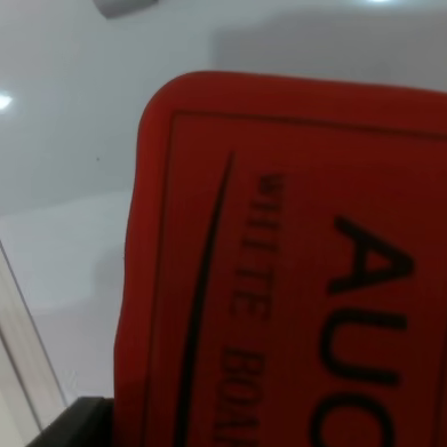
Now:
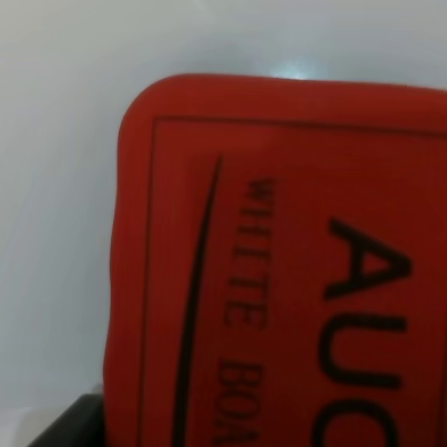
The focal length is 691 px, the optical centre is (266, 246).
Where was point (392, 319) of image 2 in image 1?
moved
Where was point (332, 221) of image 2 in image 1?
moved
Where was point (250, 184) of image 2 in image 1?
moved
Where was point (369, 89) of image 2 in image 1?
moved
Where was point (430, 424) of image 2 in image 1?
moved
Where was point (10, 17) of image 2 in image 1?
out of view
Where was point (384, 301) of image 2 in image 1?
moved
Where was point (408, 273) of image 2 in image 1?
moved
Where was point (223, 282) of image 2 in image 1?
moved
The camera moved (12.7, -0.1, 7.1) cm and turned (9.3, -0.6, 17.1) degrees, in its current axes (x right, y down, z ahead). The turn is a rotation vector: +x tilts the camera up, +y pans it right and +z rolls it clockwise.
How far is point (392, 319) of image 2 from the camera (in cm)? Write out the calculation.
Same point in image 1: it moved, so can't triangulate
Depth ≈ 9.3 cm
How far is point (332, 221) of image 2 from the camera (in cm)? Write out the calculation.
Same point in image 1: it moved, so can't triangulate
Depth ≈ 9.2 cm
